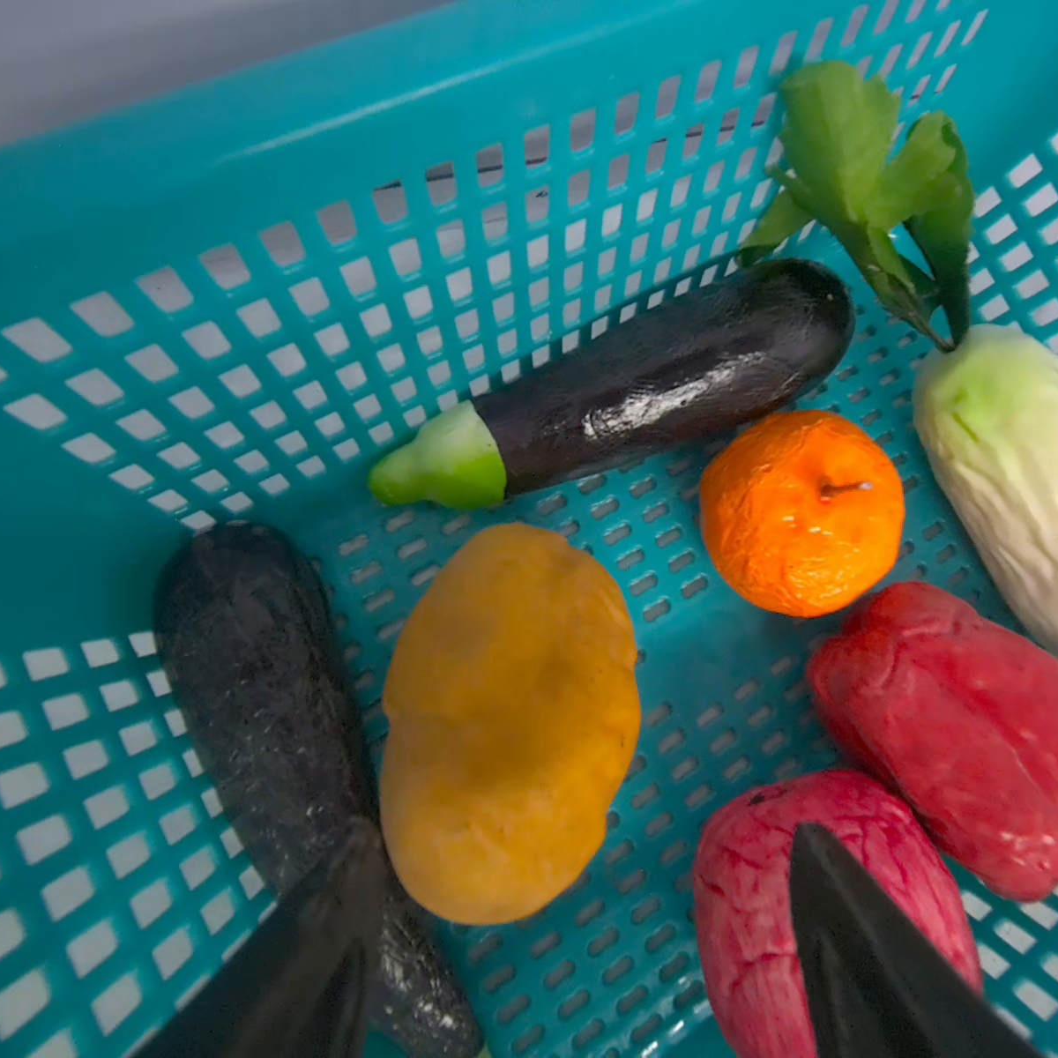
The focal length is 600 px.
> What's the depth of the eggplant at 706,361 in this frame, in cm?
17.2 centimeters.
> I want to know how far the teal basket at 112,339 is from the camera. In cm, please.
I'd say 10.7 centimeters.
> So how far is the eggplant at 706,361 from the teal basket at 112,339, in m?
Around 0.136 meters.
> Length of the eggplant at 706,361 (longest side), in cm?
That's around 15.4 centimeters.
